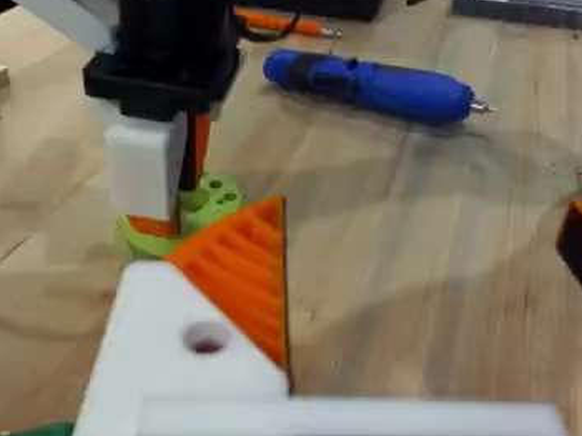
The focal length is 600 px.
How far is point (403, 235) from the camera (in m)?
0.44
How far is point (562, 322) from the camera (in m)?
0.38
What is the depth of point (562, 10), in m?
0.78
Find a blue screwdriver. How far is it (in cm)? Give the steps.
Position in the image: (419, 95)
Edges: (265, 64), (493, 110)
Size in the image = √((493 - 265)² + (110 - 64)²) = 233 px
Physical size ≈ 23.0 cm
Distance = focal length × physical size / size in the image = 600 × 23.0 / 233 = 59.2 cm
